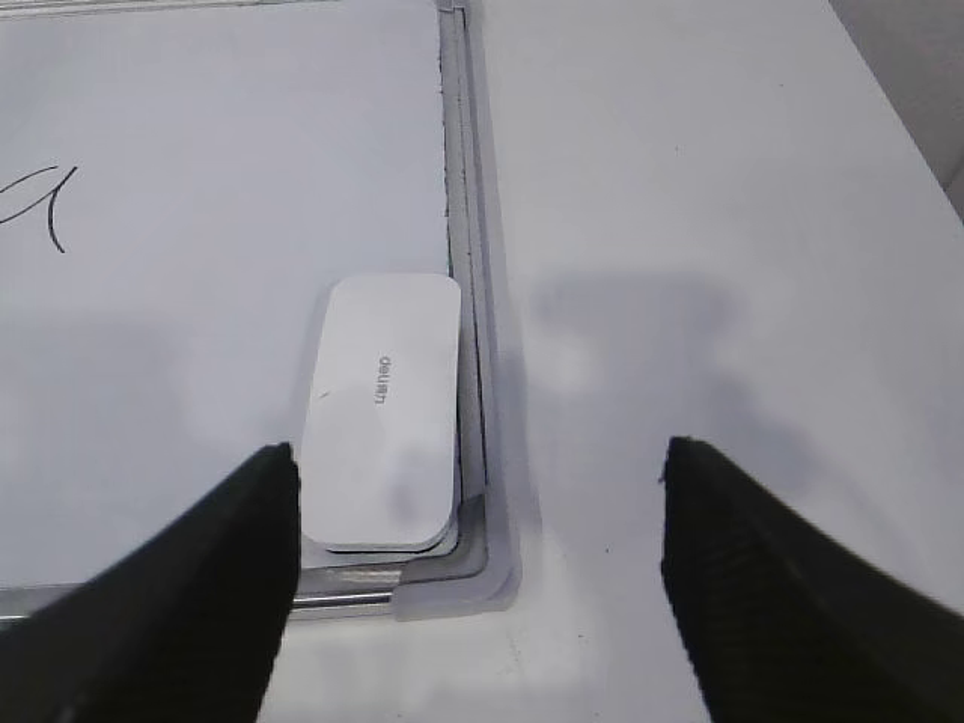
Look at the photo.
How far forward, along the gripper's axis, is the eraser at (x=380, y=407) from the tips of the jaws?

Around 17.0 cm to go.

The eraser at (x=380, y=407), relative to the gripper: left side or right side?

Left, judging by the image.

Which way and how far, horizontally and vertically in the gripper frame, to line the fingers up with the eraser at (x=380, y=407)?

The gripper should go 3.8 cm to the left and 8.3 cm down.

